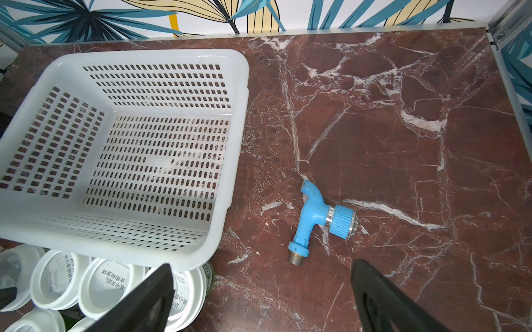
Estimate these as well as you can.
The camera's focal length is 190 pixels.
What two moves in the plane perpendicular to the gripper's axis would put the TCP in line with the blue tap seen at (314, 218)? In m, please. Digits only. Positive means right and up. [+0.071, -0.089]
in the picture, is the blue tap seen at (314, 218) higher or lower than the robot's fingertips higher
